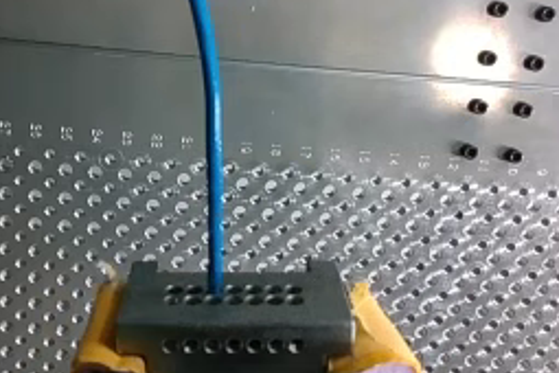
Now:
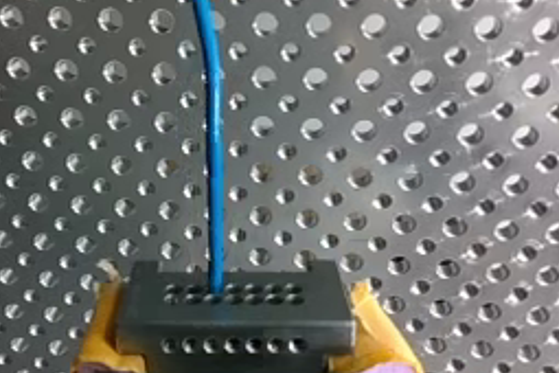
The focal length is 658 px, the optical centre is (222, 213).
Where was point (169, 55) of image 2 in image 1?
out of view
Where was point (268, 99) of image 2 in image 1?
[8, 260]
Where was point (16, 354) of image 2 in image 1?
out of view
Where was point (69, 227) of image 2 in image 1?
out of view
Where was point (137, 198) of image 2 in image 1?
out of view
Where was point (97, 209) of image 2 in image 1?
out of view
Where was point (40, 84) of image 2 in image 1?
out of view
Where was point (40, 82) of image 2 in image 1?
out of view
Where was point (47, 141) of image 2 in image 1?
out of view
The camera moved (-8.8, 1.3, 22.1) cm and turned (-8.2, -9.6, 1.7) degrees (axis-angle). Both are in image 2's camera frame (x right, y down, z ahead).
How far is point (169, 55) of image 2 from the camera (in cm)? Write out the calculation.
In image 1: out of view, so can't triangulate
Depth by eye ≈ 25.8 cm
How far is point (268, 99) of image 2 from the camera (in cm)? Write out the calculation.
In image 1: (8, 260)
Lens distortion: small
With the camera's turn undone = (8, 260) rotated by (8.2, 9.6, -1.7) degrees = (125, 170)
Disparity in x = 125 - 268 = -143 px
Pixels from centre = 125 - 222 = -97 px
Depth = (focal length × move right - pixels from centre × move ahead) / disparity = (658 × (-8.8) - (-97) × 22.1) / (-143) = (-5790.4 - (-2143.7)) / (-143) = -3646.7 / (-143) = 25.5 cm
